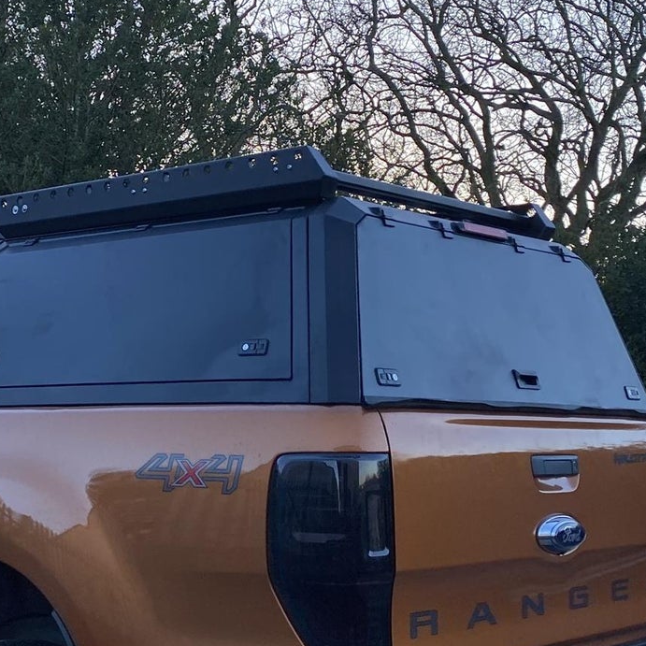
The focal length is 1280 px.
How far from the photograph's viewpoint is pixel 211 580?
2933 millimetres

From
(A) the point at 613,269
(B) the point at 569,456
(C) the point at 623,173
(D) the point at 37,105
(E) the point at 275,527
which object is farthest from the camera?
(C) the point at 623,173

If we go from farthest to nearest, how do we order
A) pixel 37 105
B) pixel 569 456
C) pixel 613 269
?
1. pixel 37 105
2. pixel 613 269
3. pixel 569 456

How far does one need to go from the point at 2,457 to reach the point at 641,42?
1437 cm

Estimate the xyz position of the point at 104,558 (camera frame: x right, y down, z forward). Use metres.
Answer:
(-0.53, 0.57, 3.10)

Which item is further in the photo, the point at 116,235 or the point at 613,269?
the point at 613,269

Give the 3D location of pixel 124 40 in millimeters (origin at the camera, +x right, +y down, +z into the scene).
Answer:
(-1558, -2229, 9869)

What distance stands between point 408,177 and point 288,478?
14.2 m

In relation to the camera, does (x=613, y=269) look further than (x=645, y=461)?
Yes

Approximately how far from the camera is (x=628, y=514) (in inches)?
145

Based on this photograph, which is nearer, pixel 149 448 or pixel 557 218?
pixel 149 448

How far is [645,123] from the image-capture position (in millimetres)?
16611

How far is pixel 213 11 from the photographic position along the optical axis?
10.7m

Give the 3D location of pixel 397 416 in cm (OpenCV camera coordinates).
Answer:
(17, 21, 296)

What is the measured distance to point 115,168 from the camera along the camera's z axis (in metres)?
9.96

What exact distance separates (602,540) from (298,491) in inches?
43.0

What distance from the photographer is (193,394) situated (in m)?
3.13

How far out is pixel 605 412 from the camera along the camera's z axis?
3846 millimetres

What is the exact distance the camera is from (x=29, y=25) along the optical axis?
10.00 m

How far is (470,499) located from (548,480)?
361 mm

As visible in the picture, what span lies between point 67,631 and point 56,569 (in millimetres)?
155

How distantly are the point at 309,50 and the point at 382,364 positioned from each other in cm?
1459

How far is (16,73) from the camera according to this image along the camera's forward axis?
978cm
